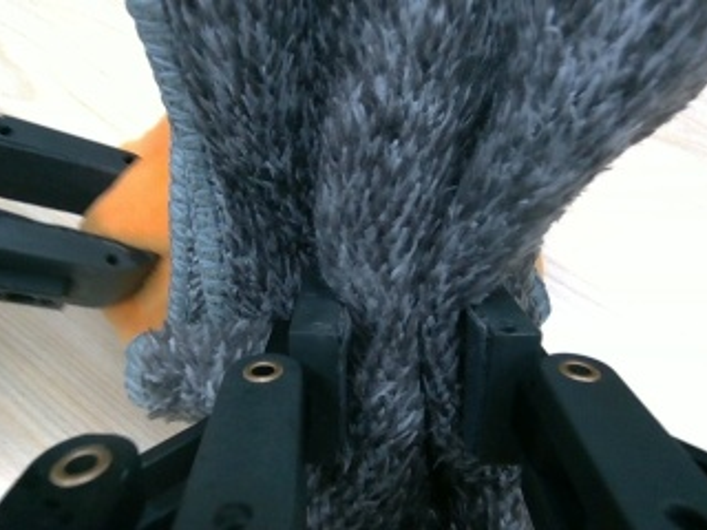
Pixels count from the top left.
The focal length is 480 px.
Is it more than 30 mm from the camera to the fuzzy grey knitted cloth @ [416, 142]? yes
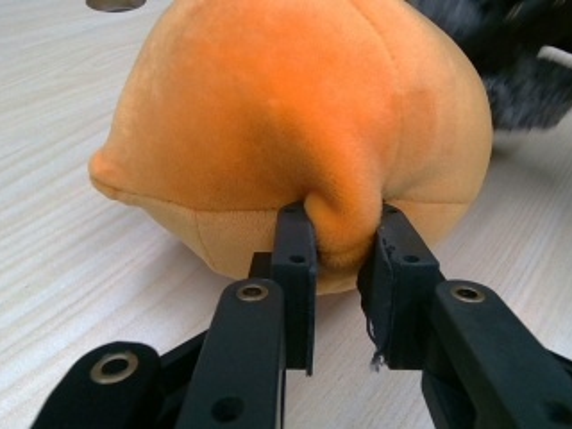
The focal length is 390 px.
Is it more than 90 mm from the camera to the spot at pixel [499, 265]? yes
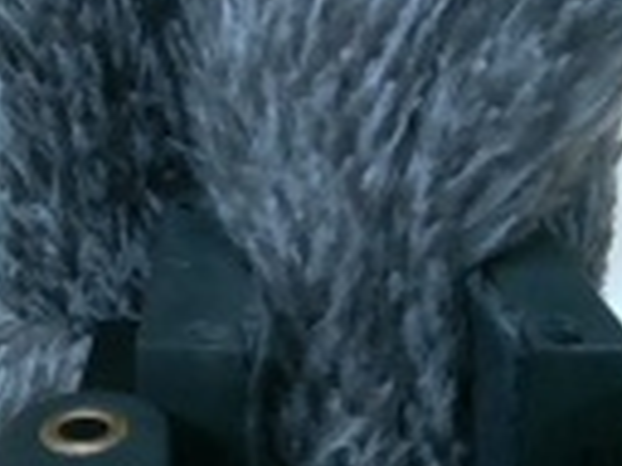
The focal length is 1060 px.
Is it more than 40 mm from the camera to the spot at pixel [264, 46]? yes
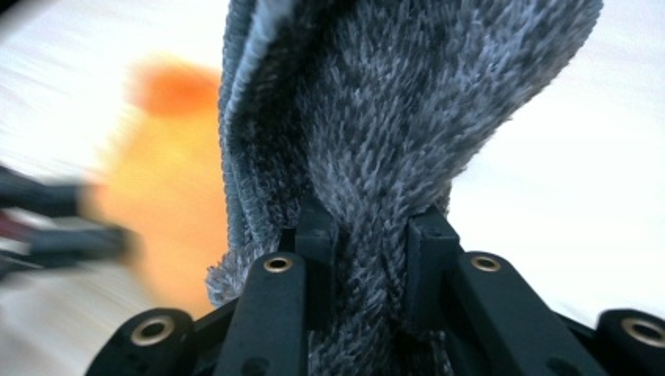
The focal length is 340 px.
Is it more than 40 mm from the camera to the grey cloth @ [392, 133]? yes
